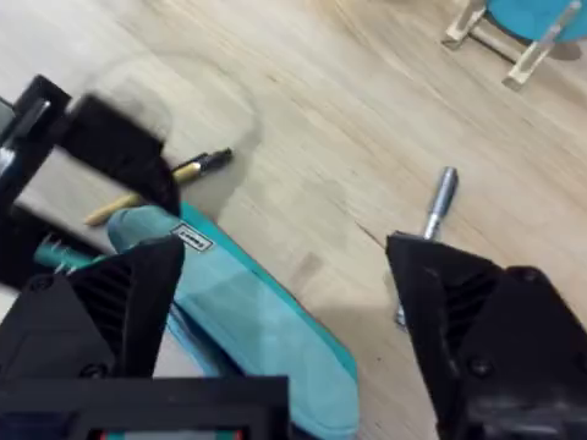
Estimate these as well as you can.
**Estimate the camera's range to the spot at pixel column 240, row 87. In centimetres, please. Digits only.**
42.7

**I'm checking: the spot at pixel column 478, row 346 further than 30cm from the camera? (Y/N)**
N

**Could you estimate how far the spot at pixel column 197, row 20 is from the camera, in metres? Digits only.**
0.444

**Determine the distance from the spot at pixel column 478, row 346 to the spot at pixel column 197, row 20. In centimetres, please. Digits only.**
42.8

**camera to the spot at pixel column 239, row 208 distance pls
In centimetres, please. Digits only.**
40.2

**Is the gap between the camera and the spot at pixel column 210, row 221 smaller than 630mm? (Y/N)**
Y

